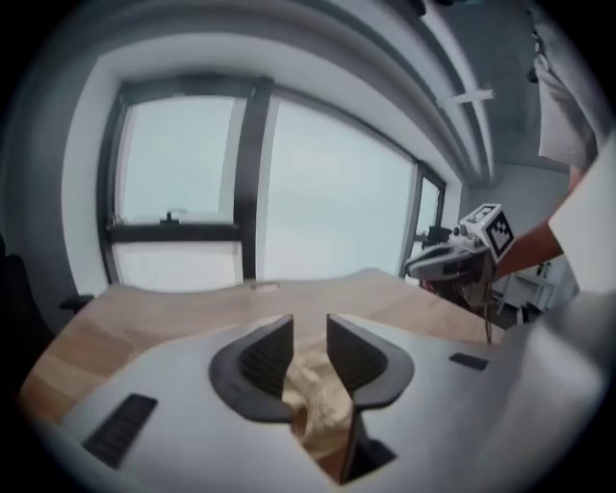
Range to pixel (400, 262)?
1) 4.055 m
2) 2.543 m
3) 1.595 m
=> 3
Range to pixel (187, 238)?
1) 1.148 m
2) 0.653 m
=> 2
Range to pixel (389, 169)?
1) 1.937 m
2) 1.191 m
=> 2
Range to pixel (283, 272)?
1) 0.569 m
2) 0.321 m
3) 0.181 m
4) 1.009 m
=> 4
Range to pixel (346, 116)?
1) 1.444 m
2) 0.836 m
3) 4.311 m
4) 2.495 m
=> 2
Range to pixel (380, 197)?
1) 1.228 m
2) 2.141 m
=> 1
